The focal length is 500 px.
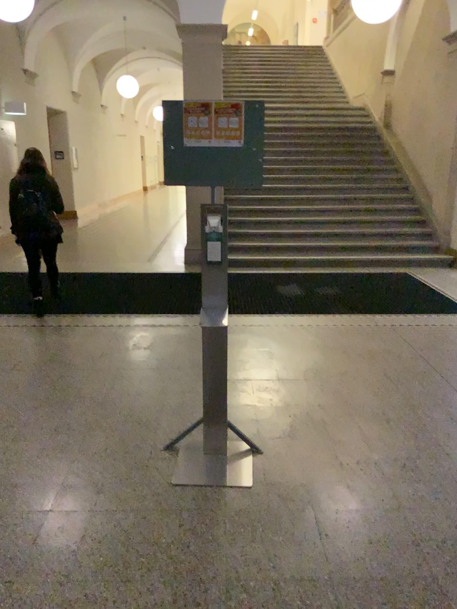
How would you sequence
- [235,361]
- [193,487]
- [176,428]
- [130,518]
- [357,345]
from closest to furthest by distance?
[130,518] < [193,487] < [176,428] < [235,361] < [357,345]

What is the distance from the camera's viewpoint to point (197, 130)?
98.0 inches

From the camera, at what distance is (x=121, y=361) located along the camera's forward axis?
3.98 m

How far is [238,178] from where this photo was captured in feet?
8.20

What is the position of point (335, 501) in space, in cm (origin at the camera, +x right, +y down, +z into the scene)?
(50, 95, 235)

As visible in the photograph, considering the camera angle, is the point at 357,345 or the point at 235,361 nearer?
the point at 235,361

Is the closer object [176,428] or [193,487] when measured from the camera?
[193,487]

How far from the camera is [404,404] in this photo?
10.8 feet

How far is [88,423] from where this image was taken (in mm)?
3047

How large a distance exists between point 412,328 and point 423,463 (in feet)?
7.78

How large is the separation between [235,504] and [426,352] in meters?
2.53

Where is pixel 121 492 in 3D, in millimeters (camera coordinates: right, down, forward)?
(-507, 930, 2410)

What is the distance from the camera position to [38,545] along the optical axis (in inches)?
81.9

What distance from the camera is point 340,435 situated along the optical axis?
292 centimetres

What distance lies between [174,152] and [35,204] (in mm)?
2698

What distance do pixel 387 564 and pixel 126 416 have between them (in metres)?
1.73

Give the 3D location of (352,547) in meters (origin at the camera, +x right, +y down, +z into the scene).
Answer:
(0.51, 1.03, 2.08)

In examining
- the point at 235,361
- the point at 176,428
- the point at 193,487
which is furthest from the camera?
the point at 235,361

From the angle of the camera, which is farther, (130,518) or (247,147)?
(247,147)

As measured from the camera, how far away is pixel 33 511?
227 centimetres

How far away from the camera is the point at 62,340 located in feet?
14.5

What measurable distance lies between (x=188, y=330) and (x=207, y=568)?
2848 mm

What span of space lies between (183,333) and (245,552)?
2.73 m
